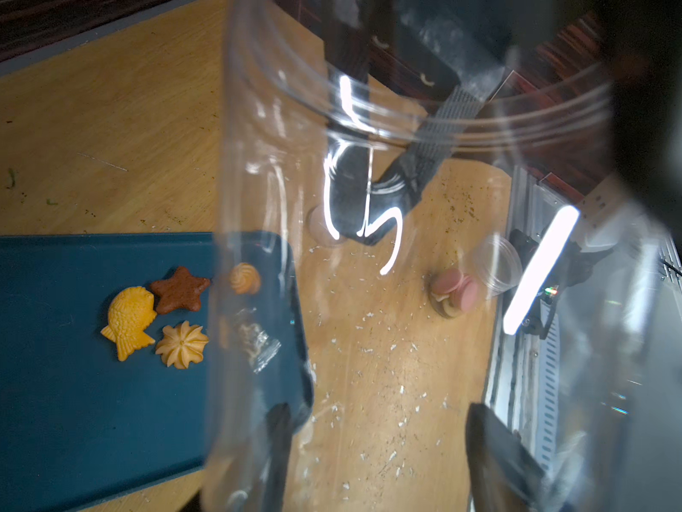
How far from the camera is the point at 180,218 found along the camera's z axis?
37.0 centimetres

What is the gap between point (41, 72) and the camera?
40.5 cm

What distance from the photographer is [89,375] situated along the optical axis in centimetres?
28.0

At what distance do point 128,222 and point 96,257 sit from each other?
4.7 cm

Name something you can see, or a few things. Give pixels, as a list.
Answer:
- long white light (538, 270)

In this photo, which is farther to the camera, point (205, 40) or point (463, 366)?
point (205, 40)

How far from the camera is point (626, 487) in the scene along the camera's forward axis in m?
0.376

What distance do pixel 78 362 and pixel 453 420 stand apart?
42.1 centimetres

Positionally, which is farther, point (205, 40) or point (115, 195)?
point (205, 40)

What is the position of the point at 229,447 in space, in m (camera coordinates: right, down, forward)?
(-0.103, 0.170, 0.283)

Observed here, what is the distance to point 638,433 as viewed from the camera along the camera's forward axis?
0.416 metres

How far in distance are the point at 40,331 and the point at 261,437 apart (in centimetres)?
31.6

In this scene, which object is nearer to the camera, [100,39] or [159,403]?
[159,403]

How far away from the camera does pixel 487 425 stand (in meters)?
0.078

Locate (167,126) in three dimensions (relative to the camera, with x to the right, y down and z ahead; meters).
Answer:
(-0.235, -0.167, 0.426)

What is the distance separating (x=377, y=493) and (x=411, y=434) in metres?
0.072

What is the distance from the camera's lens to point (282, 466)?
0.090 metres

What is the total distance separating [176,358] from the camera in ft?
0.983
